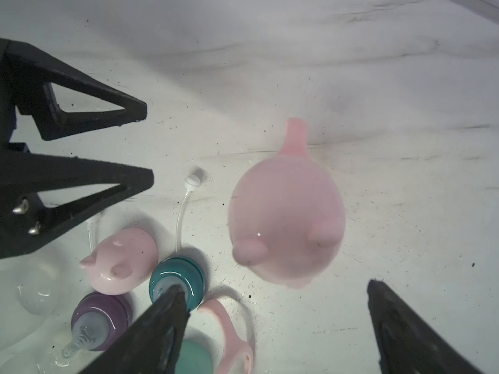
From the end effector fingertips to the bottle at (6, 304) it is 429 mm.
